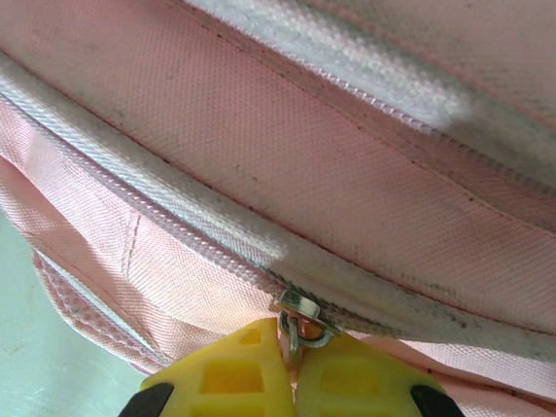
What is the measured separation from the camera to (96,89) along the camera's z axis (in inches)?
3.11

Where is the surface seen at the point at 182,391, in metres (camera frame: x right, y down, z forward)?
(-0.016, 0.030, 0.063)

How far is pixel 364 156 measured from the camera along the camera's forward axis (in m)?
0.077

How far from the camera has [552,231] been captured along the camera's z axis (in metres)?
0.075

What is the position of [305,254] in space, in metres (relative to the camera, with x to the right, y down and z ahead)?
(0.006, 0.009, 0.075)

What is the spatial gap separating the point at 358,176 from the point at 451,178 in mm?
19

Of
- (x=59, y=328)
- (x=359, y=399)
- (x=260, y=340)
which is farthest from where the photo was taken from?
(x=59, y=328)

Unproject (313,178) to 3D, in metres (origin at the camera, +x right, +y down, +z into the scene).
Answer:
(0.007, -0.006, 0.077)

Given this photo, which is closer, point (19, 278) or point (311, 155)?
point (311, 155)

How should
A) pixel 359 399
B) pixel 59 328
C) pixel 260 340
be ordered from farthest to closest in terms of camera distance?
pixel 59 328 → pixel 260 340 → pixel 359 399

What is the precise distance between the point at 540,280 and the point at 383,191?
37 millimetres

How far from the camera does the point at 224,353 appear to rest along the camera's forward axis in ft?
0.248

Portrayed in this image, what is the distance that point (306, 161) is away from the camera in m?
0.077

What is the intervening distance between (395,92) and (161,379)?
0.217ft

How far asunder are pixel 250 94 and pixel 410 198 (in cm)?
3.9

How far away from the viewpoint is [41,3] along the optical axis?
0.083m

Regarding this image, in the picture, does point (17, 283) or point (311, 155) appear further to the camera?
point (17, 283)

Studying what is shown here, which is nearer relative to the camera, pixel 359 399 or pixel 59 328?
pixel 359 399

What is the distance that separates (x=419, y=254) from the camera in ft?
0.248

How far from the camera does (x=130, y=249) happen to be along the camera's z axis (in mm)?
103

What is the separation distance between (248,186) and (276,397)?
0.039 meters

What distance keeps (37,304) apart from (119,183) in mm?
187

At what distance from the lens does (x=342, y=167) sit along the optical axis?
0.077 metres
